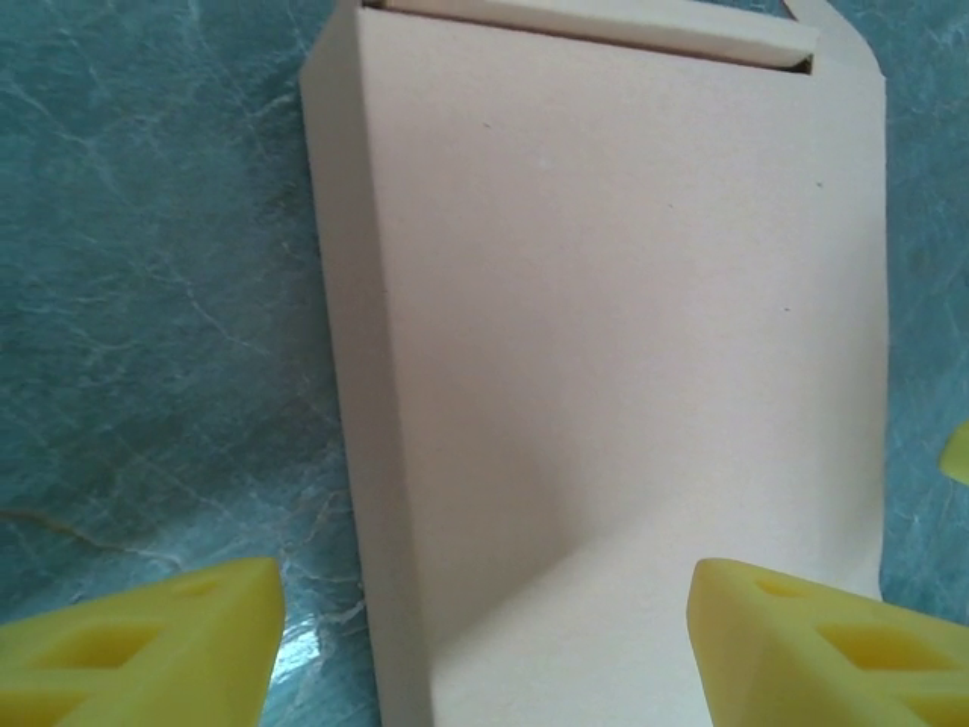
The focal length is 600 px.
Would the box at column 606, row 333 remain out ahead of the end effector after it moves 4.3 centimetres forward? no
Does reaching the box at column 606, row 333 mean moving the hand left or right? right
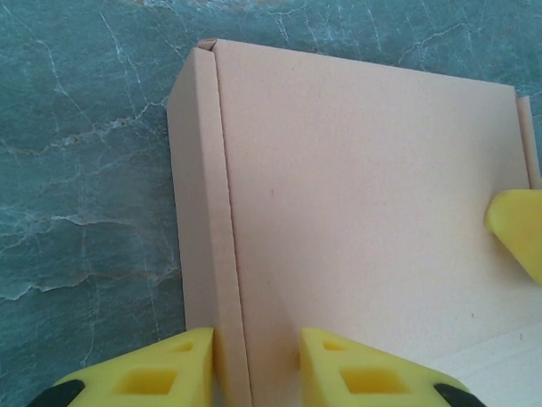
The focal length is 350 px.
Does reaching the box at column 364, row 178 mean moving the hand left or right? right
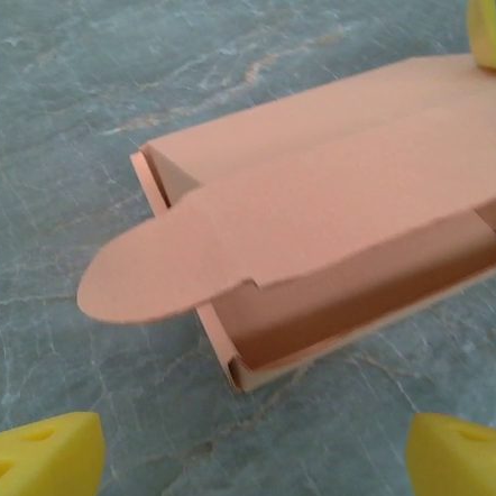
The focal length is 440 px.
Does reaching the paper box at column 343, row 213 mean moving the hand left or right? right
